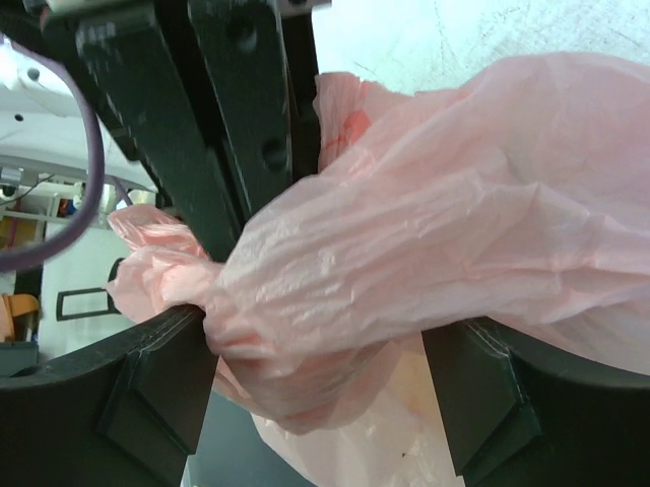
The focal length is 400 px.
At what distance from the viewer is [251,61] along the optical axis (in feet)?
0.344

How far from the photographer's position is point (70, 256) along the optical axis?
255.4 cm

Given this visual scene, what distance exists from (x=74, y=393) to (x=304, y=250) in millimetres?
60

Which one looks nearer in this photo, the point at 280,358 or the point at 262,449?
the point at 280,358

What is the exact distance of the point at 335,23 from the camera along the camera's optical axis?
505 millimetres

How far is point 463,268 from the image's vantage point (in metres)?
0.110

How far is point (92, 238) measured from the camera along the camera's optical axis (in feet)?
8.931

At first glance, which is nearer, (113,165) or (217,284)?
(217,284)

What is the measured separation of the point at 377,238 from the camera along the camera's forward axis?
4.11 inches

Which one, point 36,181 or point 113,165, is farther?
point 36,181

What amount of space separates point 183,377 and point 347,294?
5.0 centimetres

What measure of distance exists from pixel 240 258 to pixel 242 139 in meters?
0.034

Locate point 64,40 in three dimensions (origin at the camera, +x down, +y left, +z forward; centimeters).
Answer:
(-5.3, 6.8, 10.4)

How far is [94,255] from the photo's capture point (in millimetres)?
2624

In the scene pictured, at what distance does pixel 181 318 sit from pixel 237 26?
0.256 feet

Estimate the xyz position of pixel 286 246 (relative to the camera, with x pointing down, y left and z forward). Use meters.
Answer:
(0.001, 0.010, 0.107)

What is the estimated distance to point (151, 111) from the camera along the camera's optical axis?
108mm

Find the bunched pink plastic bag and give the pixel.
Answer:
(427, 223)
